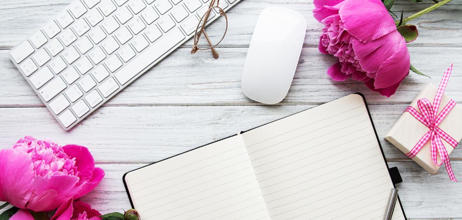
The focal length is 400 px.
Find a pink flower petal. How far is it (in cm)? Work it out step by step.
Position in the image: (56, 185)
Opposite edges: (27, 206), (78, 180)
Apparent size = √((78 - 27)² + (206 - 180)²) = 57 px
Actual size ≈ 5.8 cm
Distance = focal length × actual size / apparent size = 400 × 5.8 / 57 = 40.7 cm
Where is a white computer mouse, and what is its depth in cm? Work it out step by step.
Position in the image: (273, 55)
Opposite edges: (260, 102), (286, 8)
Apparent size = √((286 - 260)² + (102 - 8)²) = 98 px
Actual size ≈ 11.0 cm
Distance = focal length × actual size / apparent size = 400 × 11.0 / 98 = 44.9 cm
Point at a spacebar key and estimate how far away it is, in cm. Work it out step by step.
Position in the image: (149, 56)
Opposite edges: (117, 79), (182, 32)
Apparent size = √((182 - 117)² + (79 - 32)²) = 80 px
Actual size ≈ 9.4 cm
Distance = focal length × actual size / apparent size = 400 × 9.4 / 80 = 47.0 cm
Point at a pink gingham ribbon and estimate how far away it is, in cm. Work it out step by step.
Position in the image: (433, 126)
Opposite edges: (447, 68), (451, 180)
Apparent size = √((451 - 447)² + (180 - 68)²) = 112 px
Actual size ≈ 13.0 cm
Distance = focal length × actual size / apparent size = 400 × 13.0 / 112 = 46.4 cm
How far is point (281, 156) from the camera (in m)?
0.475
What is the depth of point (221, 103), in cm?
49.3
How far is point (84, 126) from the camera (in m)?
0.483
